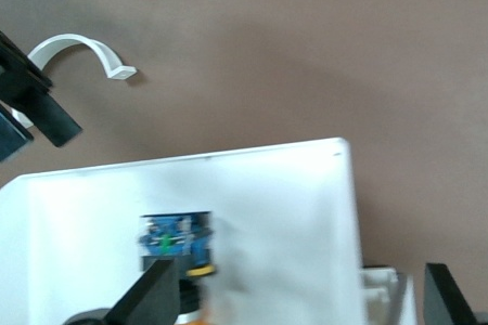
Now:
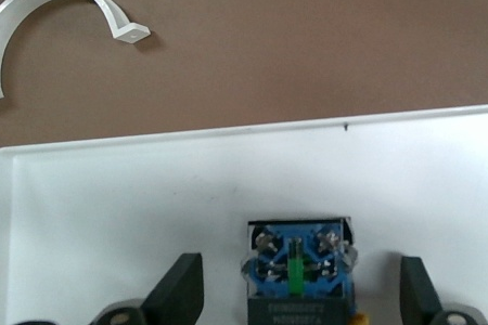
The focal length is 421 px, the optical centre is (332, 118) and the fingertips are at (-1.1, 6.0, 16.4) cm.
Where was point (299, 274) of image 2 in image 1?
[166, 243]
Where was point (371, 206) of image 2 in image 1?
[223, 204]
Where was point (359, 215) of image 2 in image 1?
[217, 209]
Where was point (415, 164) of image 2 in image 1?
[248, 182]
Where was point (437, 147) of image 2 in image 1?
[259, 173]
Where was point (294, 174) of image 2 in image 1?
[183, 189]
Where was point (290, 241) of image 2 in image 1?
[163, 225]
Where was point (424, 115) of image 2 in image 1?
[249, 151]
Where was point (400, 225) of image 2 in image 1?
[238, 215]
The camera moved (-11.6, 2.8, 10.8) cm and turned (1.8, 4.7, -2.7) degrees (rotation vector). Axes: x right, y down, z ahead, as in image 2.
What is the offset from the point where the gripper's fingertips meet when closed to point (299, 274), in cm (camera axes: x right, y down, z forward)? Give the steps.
Same point in image 1: (166, 243)
Lens distortion: small
With the camera's turn undone = (166, 243) rotated by (-1.8, -4.7, 2.7) degrees = (116, 253)
Parallax in x = 116 - 299 = -183 px
Pixels from centre = 116 - 332 = -216 px
Depth = (focal length * move right - pixels from centre * move ahead) / parallax = (421 * (-11.6) - (-216) * 10.8) / (-183) = (-4883.6 - (-2332.8)) / (-183) = -2550.8 / (-183) = 13.9 cm
Right of the camera = (x - centre x) * depth / focal length = (299 - 332) * 13.9 / 421 = -1.1 cm
Down from the camera = (y - centre y) * depth / focal length = (274 - 118) * 13.9 / 421 = 5.2 cm
Offset = (right, down, depth) - fingertips = (-1.1, 5.2, 13.9) - (-1.1, 6.0, 16.4) = (0.0, -0.8, -2.5) cm
Between the fingers? maybe
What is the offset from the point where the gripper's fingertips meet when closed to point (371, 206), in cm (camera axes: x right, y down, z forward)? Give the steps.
Same point in image 1: (223, 204)
Lens distortion: small
With the camera's turn undone = (223, 204) rotated by (-1.8, -4.7, 2.7) degrees = (180, 214)
Parallax in x = 180 - 371 = -191 px
Pixels from centre = 180 - 332 = -152 px
Depth = (focal length * move right - pixels from centre * move ahead) / parallax = (421 * (-11.6) - (-152) * 10.8) / (-191) = (-4883.6 - (-1641.6)) / (-191) = -3242 / (-191) = 17.0 cm
Right of the camera = (x - centre x) * depth / focal length = (371 - 332) * 17.0 / 421 = 1.6 cm
Down from the camera = (y - centre y) * depth / focal length = (206 - 118) * 17.0 / 421 = 3.6 cm
Offset = (right, down, depth) - fingertips = (1.6, 3.6, 17.0) - (-1.1, 6.0, 16.4) = (2.7, -2.4, 0.6) cm
Between the fingers? no
